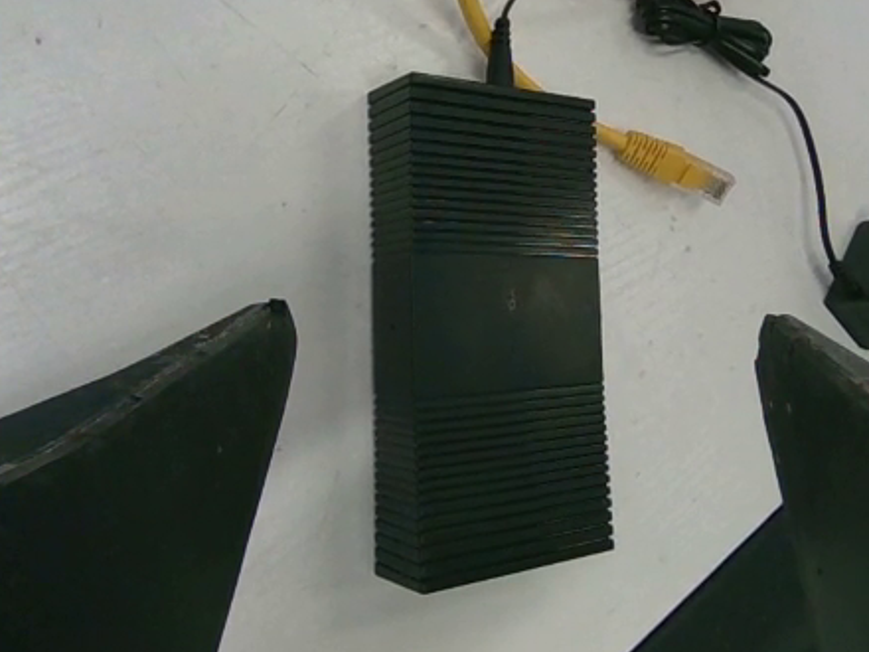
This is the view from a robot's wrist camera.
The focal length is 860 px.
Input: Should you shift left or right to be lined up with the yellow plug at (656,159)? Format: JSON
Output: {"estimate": "right"}
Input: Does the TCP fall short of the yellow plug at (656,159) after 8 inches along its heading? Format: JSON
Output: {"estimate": false}
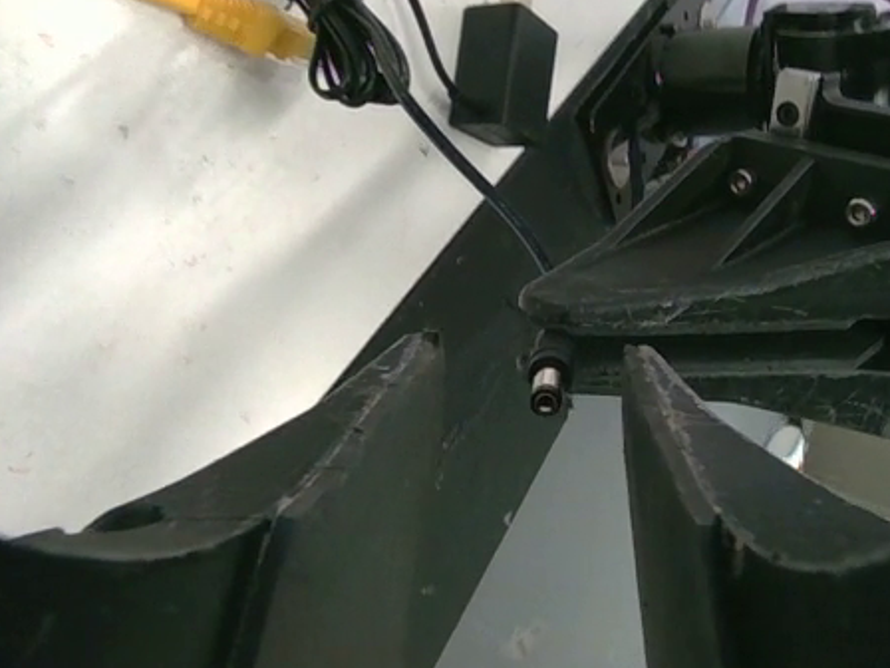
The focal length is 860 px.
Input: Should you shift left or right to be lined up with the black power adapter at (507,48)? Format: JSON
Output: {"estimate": "left"}
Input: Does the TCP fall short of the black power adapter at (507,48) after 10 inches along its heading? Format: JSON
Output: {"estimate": false}
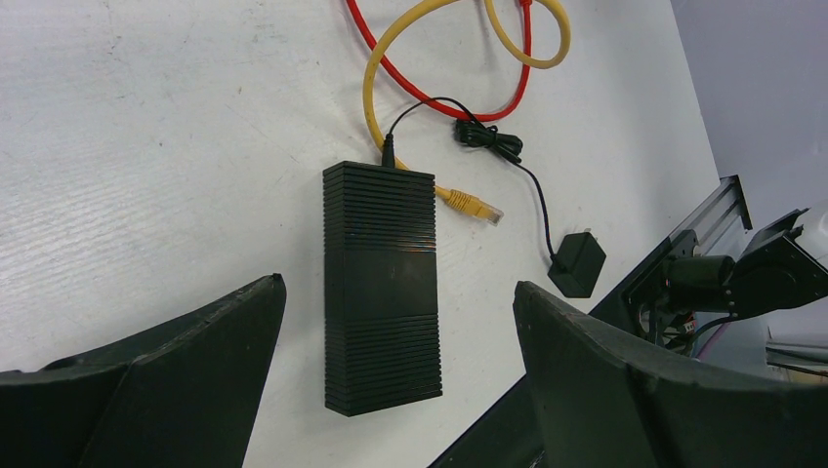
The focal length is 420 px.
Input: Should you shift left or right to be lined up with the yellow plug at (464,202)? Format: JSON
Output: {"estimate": "right"}
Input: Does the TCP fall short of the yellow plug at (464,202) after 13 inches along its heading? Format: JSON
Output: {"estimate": false}
